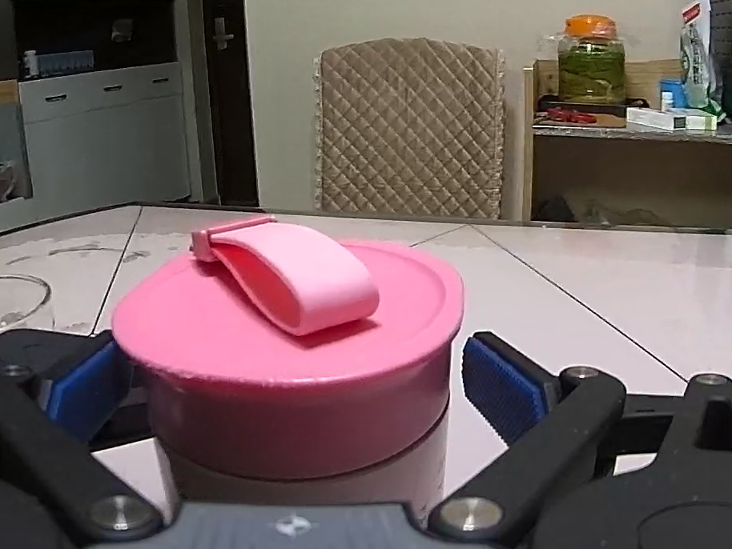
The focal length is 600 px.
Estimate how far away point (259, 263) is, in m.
0.138
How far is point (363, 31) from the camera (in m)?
1.411
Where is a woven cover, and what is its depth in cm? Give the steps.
Pixel: (411, 117)
Endpoints: (316, 126), (503, 129)
Size in pixels = √((503 − 316)² + (129 − 126)²) = 187 px
Real size ≈ 41.2 cm
Distance from the camera = focal length × real size ÷ size in pixels = 600 × 41.2 ÷ 187 = 132.2 cm
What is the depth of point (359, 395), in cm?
11.0
